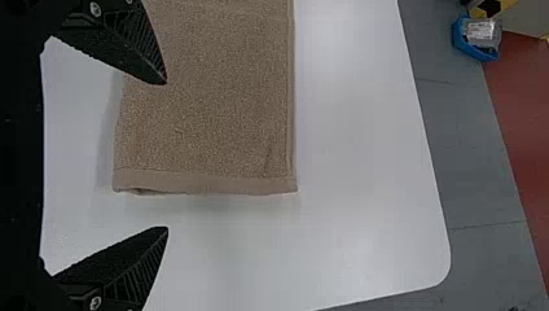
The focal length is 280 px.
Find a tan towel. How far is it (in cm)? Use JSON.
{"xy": [207, 109], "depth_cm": 27.7}
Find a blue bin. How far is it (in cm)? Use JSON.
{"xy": [461, 40], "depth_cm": 172.7}
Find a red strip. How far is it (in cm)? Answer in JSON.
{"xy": [517, 130], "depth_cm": 178.0}
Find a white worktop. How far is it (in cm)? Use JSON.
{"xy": [363, 193], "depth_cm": 31.9}
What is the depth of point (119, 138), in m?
0.232
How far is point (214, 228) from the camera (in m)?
0.258
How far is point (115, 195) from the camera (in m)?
0.238
